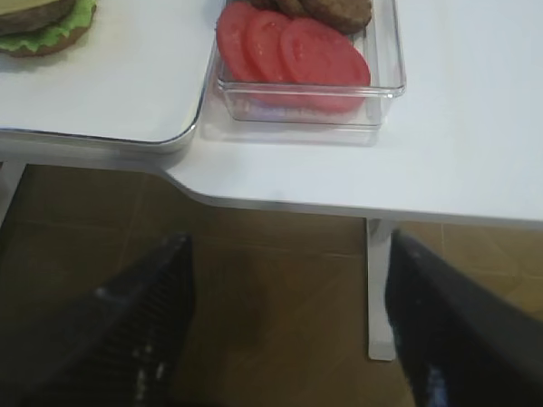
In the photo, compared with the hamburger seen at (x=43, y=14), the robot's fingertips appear lower.
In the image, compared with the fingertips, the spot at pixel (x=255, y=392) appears lower.
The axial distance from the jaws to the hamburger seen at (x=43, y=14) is 10.4 in.
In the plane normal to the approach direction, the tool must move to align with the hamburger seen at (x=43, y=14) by 7.5 in to the left and 2.3 in up.
